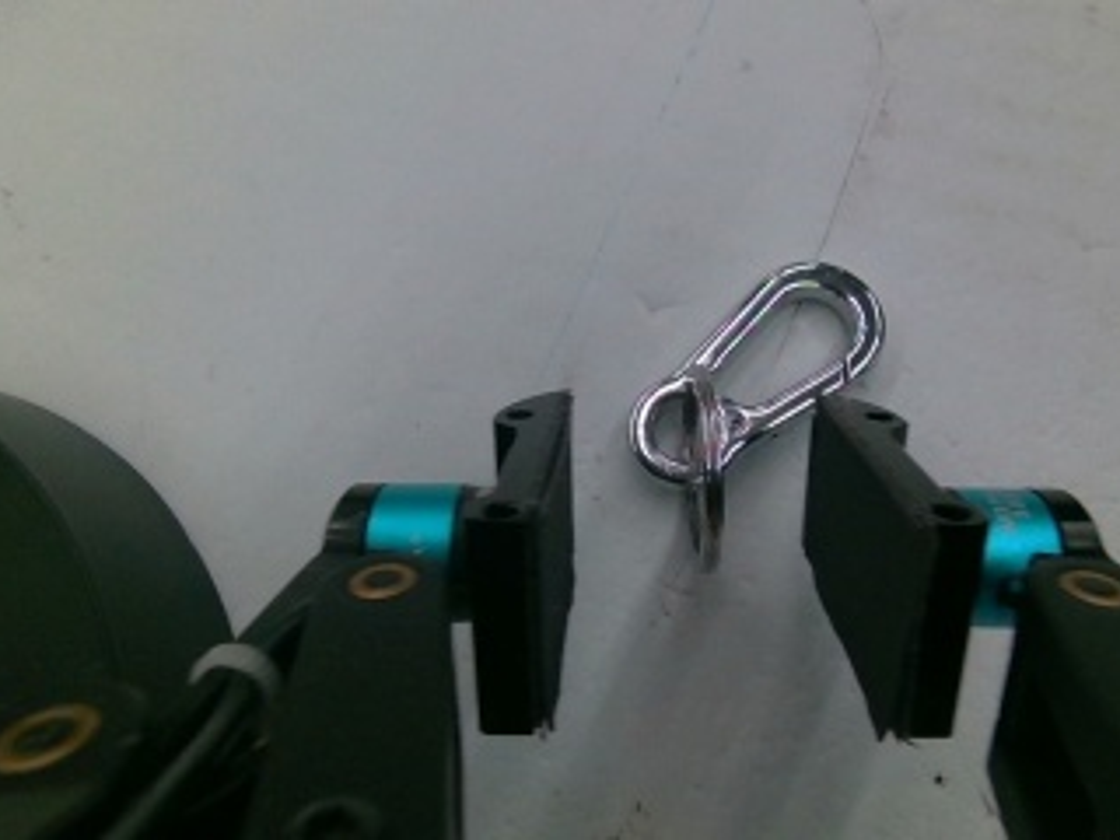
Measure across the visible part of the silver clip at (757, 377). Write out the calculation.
Actual size ≈ 4.6 cm
Endpoints: (678, 481), (839, 270)
Size in pixels = √((839 - 678)² + (481 - 270)²) = 265 px
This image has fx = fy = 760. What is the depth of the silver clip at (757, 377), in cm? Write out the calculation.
Distance = focal length · actual size / size in pixels = 760 · 4.6 / 265 = 13.2 cm
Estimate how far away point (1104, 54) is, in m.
0.14
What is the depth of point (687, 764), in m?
0.11
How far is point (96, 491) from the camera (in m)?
0.11
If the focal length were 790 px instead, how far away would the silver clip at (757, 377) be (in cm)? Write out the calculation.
Distance = focal length · actual size / size in pixels = 790 · 4.6 / 265 = 13.7 cm
